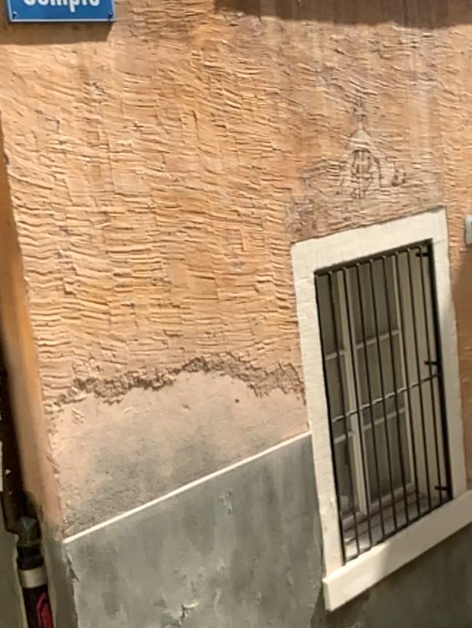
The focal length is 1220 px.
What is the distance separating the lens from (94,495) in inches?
181

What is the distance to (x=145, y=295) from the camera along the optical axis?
4784 mm

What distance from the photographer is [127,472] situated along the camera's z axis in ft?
15.6

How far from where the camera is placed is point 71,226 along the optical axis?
4.47 m

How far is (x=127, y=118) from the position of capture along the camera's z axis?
4.69 meters
